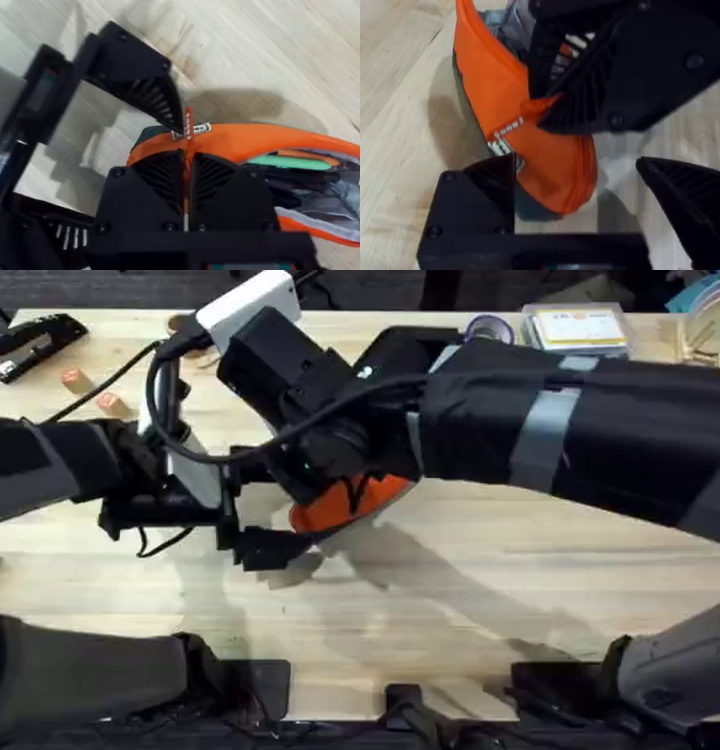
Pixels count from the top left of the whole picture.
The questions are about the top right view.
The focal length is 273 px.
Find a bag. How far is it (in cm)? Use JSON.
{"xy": [529, 143], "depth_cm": 20.5}
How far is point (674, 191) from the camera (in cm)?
16.5
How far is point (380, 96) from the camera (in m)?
0.276
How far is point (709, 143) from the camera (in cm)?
32.8
